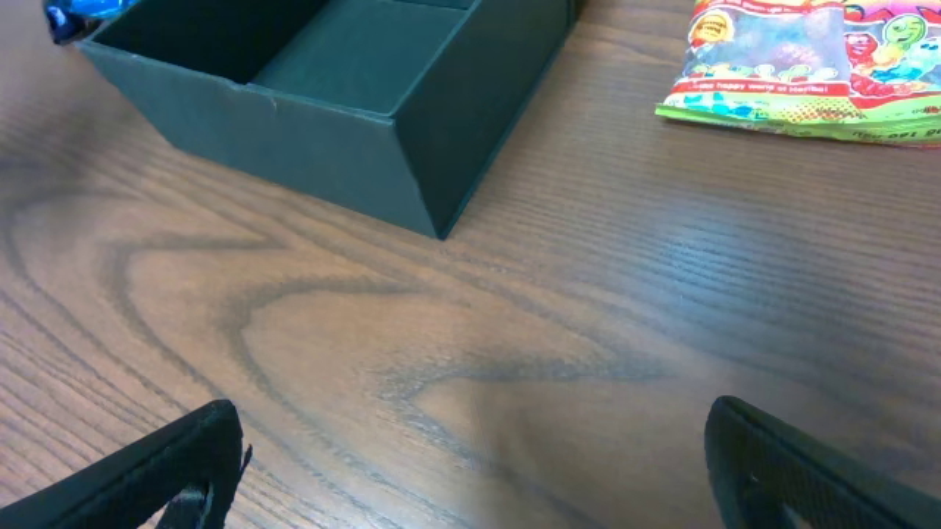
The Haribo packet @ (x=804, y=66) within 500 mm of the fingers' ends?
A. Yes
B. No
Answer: A
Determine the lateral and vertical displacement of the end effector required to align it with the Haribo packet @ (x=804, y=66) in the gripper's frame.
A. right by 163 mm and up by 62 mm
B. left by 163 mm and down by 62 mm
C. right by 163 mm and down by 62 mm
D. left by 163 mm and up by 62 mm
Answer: A
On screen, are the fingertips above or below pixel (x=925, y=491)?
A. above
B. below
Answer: A
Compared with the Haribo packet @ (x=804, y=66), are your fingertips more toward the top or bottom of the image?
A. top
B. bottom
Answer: B
